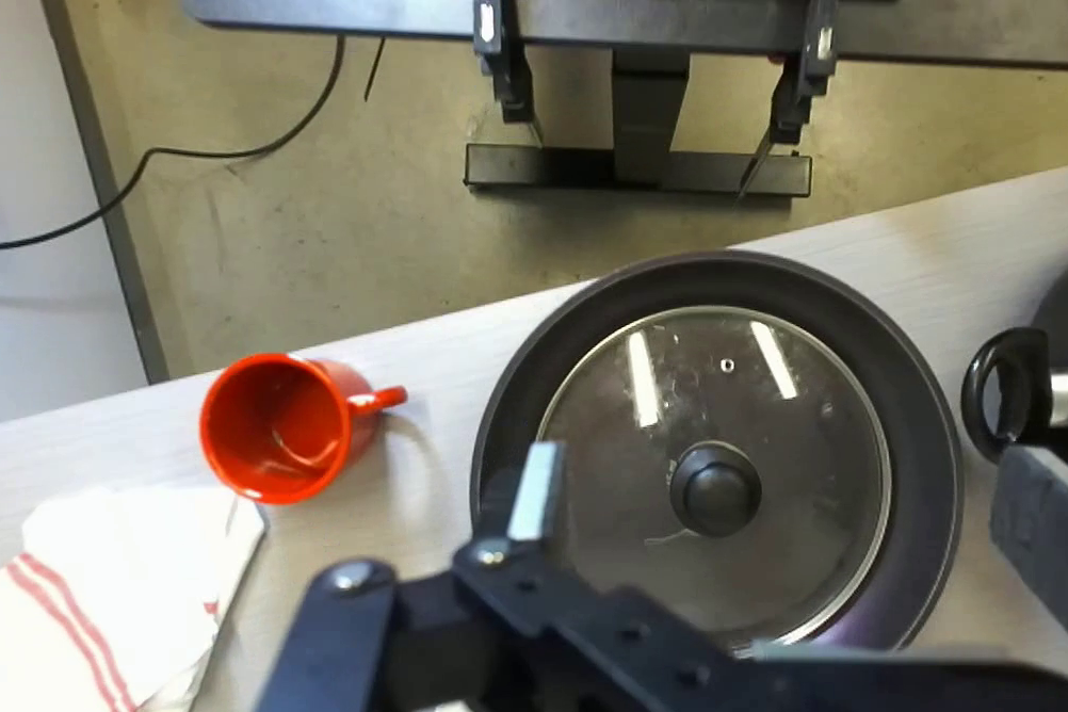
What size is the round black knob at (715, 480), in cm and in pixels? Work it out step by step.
Actual size ≈ 6.3 cm
Edge pixels: (715, 441), (715, 536)
Apparent size = 536 - 441 = 95 px
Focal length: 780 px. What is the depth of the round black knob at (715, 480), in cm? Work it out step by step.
Distance = focal length * actual size / apparent size = 780 * 6.3 / 95 = 51.7 cm
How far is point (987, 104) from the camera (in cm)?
145.9
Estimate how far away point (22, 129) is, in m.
1.26
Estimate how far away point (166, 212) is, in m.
1.50
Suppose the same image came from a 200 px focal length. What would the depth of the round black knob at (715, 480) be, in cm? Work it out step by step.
Distance = focal length * actual size / apparent size = 200 * 6.3 / 95 = 13.3 cm
